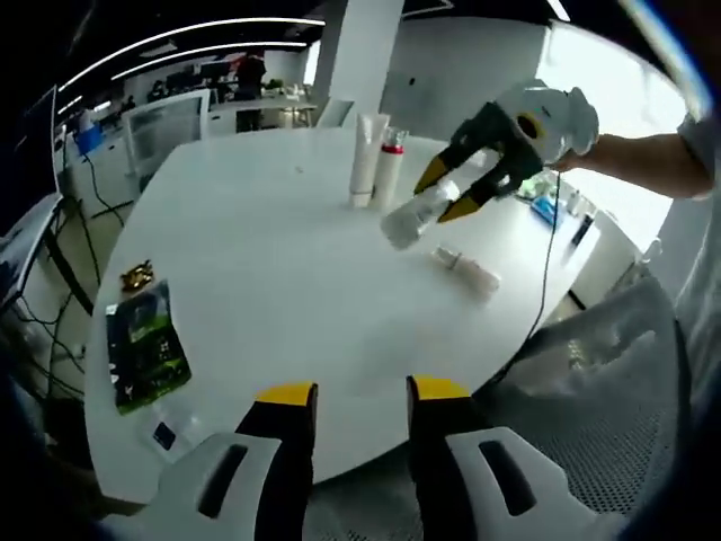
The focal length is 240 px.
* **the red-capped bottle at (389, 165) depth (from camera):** 40.5 centimetres.
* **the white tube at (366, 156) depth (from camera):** 37.7 centimetres.
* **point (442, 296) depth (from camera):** 32.0 centimetres.
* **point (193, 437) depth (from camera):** 13.1 centimetres.
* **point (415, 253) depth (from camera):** 38.3 centimetres.
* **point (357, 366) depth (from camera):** 22.7 centimetres.
